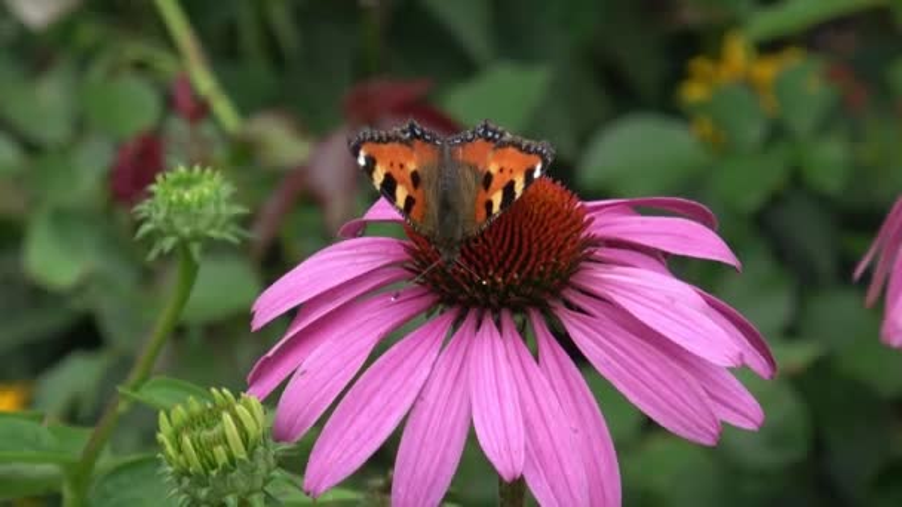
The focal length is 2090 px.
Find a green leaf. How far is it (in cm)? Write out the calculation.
Location: (641, 156)
Edges: (579, 165), (703, 147)
Size in the image = √((703 - 579)² + (165 - 147)²) = 125 px
True size ≈ 4.3 cm
Depth = focal length · true size / size in the image = 2090 · 4.3 / 125 = 71.9 cm
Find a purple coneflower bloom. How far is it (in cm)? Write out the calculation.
Location: (887, 270)
Edges: (887, 344), (896, 200)
Size in the image = √((896 - 887)² + (344 - 200)²) = 144 px
True size ≈ 3.0 cm
Depth = focal length · true size / size in the image = 2090 · 3.0 / 144 = 43.5 cm
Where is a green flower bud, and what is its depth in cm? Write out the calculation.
Location: (189, 211)
Edges: (140, 218), (244, 208)
Size in the image = √((244 - 140)² + (218 - 208)²) = 104 px
True size ≈ 2.2 cm
Depth = focal length · true size / size in the image = 2090 · 2.2 / 104 = 44.2 cm
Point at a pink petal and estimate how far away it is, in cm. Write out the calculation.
Location: (374, 406)
Edges: (307, 491), (450, 312)
Size in the image = √((450 - 307)² + (491 - 312)²) = 229 px
True size ≈ 4.2 cm
Depth = focal length · true size / size in the image = 2090 · 4.2 / 229 = 38.3 cm
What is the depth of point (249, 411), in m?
0.385
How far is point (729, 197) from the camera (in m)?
0.689
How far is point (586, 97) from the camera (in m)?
0.810
